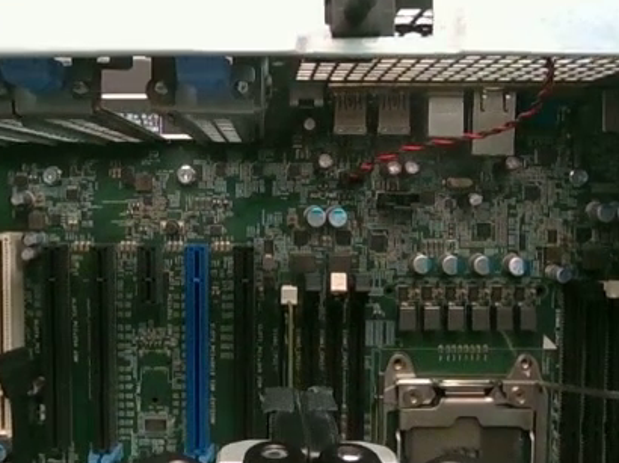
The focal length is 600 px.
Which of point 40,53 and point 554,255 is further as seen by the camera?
point 554,255

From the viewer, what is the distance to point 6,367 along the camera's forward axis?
0.23 metres

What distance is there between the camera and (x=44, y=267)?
0.24 meters

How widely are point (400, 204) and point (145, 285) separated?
11.2cm

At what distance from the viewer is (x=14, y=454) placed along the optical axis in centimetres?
24.6

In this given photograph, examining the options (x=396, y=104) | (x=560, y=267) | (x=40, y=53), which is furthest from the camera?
(x=560, y=267)

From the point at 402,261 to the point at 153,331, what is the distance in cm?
11.3

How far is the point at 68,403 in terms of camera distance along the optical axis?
25.6cm

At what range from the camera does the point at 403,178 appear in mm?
261

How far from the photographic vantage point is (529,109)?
0.818 ft

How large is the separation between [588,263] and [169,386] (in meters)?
0.19

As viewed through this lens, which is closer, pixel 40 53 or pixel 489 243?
pixel 40 53

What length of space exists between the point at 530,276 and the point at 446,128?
0.08 meters

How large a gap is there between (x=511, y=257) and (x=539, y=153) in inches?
1.87

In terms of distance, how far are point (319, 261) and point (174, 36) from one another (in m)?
0.17

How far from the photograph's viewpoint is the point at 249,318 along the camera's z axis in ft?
0.84

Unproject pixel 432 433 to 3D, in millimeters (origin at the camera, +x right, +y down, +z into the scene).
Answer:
(53, 88, 267)

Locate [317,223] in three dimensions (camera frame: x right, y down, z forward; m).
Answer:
(0.003, -0.003, 0.252)

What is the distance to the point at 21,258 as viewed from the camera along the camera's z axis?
0.24 metres

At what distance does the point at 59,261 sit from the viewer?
0.800ft

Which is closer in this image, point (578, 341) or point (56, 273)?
point (56, 273)

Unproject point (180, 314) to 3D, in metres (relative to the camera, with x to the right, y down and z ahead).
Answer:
(-0.057, 0.036, 0.259)

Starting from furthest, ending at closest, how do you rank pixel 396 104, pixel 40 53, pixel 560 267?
1. pixel 560 267
2. pixel 396 104
3. pixel 40 53
